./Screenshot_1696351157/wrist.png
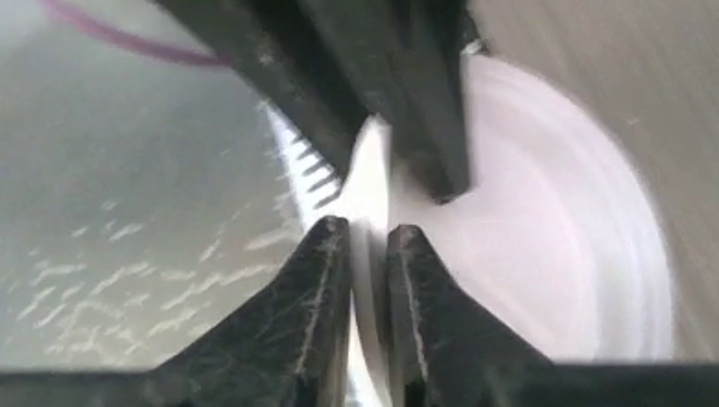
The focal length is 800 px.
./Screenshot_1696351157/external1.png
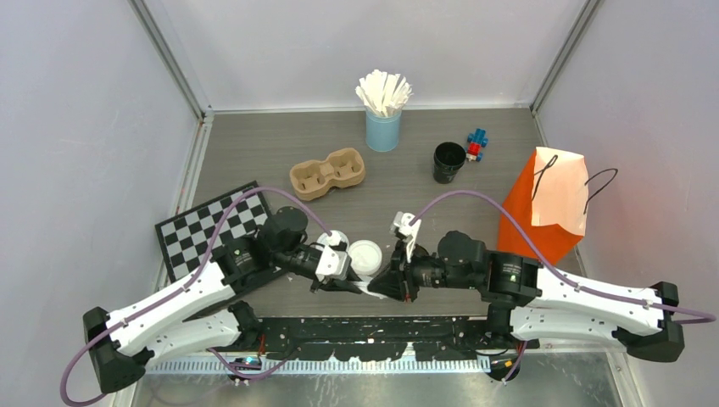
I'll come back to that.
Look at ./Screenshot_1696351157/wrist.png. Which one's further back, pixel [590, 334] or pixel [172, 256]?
Pixel [172, 256] is the more distant one.
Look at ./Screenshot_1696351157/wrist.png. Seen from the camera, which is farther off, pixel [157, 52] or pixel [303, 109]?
pixel [157, 52]
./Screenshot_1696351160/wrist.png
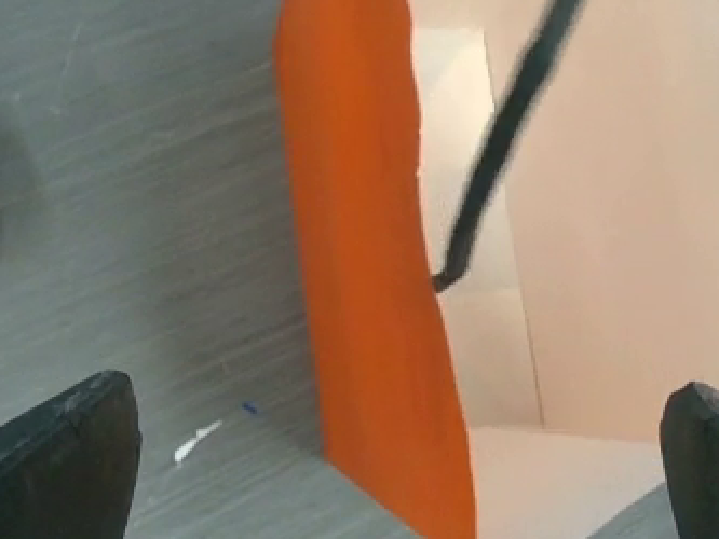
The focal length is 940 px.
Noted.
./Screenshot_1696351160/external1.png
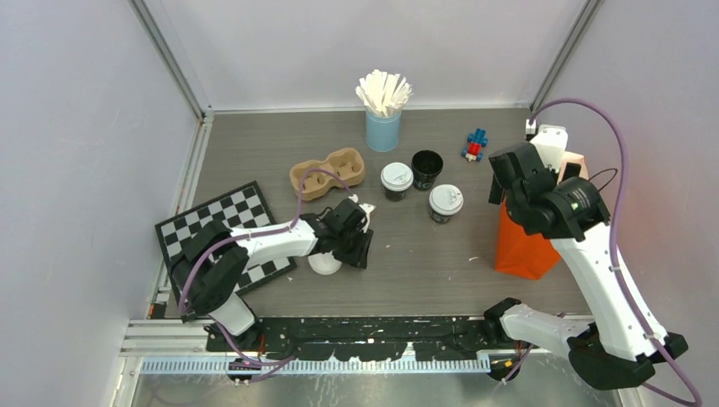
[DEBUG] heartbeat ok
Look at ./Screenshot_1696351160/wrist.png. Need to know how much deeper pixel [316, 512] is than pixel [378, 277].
Looks like 187 mm.
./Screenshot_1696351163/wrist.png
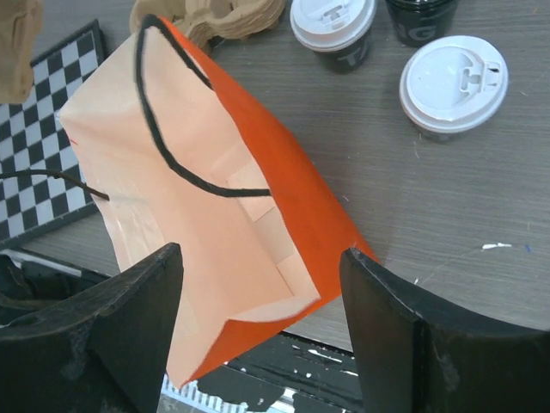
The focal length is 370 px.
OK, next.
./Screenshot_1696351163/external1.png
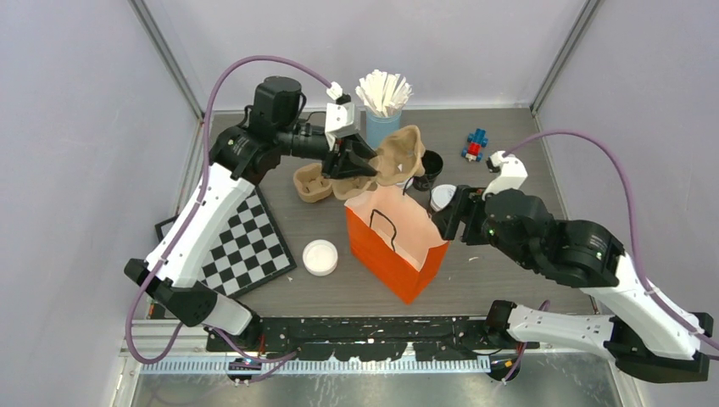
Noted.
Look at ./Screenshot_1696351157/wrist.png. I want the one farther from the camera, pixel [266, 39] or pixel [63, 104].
Pixel [63, 104], it's more distant.
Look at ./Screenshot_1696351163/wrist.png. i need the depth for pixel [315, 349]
I'd estimate 447 mm.
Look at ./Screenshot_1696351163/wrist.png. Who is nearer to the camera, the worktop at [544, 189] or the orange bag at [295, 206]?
The orange bag sits closer.
